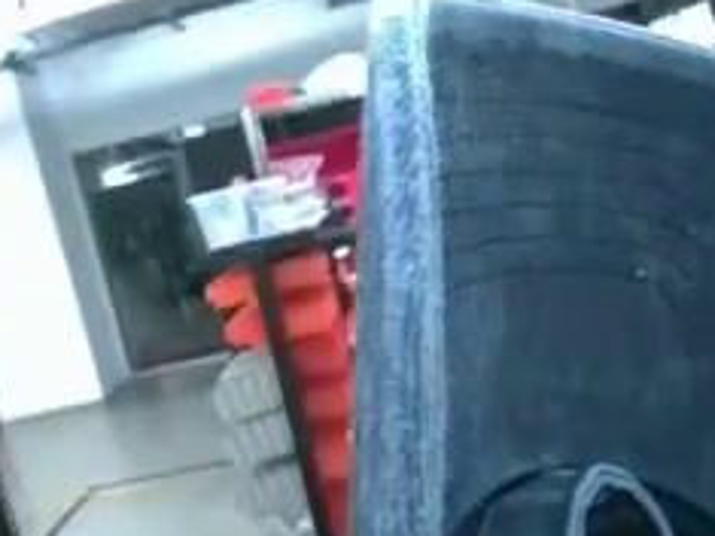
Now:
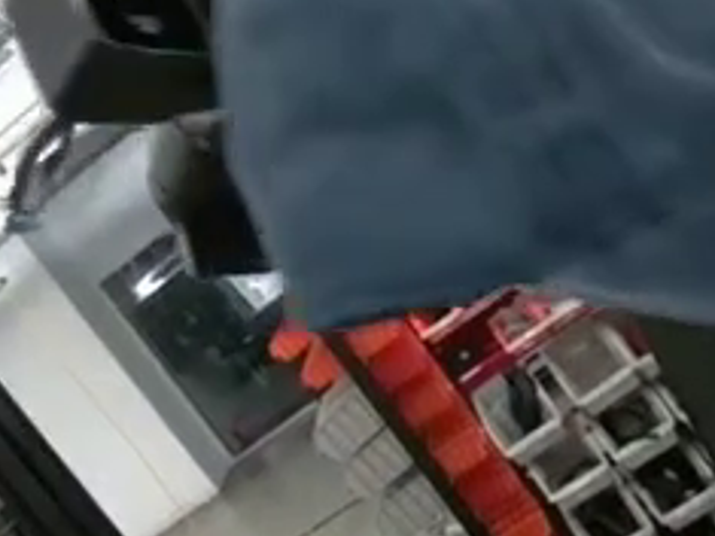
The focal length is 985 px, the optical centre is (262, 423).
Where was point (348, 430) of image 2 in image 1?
[246, 396]
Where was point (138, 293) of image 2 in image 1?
[105, 180]
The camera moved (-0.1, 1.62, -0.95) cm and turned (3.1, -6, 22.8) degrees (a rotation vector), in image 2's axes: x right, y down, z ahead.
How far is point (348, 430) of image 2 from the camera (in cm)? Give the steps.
Same point in image 1: (246, 396)
Lens distortion: small
With the camera's turn undone = (246, 396) rotated by (-3.1, 6, -22.8) degrees = (348, 436)
Parallax in y = 436 - 430 = 6 px, too small to triangulate
Estimated depth ≈ 278.0 cm
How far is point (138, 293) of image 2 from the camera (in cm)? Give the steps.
Same point in image 1: (105, 180)
Lens distortion: small
With the camera's turn undone = (105, 180) rotated by (-3.1, 6, -22.8) degrees = (139, 295)
Parallax in y = 295 - 293 = 2 px, too small to triangulate
Estimated depth ≈ 539.0 cm
